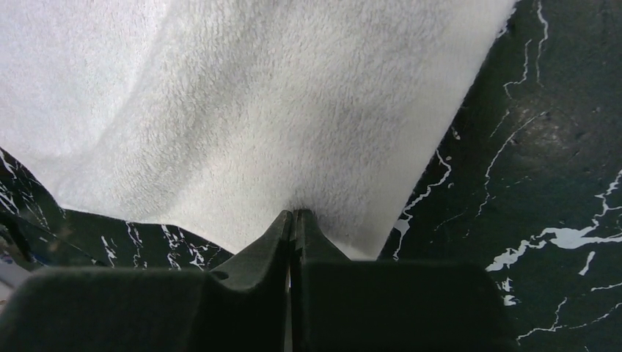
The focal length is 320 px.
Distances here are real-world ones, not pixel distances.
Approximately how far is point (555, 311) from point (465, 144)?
81 millimetres

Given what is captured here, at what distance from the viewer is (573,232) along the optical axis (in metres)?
0.11

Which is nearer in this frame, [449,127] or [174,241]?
[449,127]

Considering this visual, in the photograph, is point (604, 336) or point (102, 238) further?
point (102, 238)

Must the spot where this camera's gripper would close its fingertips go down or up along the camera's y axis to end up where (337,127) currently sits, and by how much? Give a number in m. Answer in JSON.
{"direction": "up", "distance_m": 0.036}

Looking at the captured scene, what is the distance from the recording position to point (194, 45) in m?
0.12

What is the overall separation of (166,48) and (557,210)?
0.15 m

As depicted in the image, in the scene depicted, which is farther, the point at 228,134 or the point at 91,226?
the point at 91,226

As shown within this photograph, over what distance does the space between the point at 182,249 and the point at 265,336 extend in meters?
0.18

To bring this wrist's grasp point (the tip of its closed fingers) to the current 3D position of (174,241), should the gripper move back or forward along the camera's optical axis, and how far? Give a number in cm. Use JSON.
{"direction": "forward", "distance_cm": 6.6}

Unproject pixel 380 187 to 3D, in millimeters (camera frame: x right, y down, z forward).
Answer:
(27, 3, 126)

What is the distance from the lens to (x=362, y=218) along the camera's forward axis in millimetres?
136

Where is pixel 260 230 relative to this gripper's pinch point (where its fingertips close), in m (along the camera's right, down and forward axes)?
(-0.018, 0.010, 0.016)

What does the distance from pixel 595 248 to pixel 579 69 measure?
0.06 m

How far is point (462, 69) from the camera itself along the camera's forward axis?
0.306ft

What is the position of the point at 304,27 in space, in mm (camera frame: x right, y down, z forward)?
(-2, -49, 103)

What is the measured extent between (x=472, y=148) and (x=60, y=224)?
1.107ft

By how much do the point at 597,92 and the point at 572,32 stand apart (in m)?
0.02

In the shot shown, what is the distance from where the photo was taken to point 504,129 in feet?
0.32

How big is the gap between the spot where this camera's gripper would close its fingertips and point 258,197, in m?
0.02

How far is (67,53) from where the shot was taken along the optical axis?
0.16 m

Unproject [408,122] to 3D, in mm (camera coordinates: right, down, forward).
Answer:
(33, -19, 108)

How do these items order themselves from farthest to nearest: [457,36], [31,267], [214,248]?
[31,267], [214,248], [457,36]

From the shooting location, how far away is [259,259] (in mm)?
85

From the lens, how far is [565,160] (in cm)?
9.6

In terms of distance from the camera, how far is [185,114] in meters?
0.14

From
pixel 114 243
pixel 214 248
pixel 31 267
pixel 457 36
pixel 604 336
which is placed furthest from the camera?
pixel 31 267
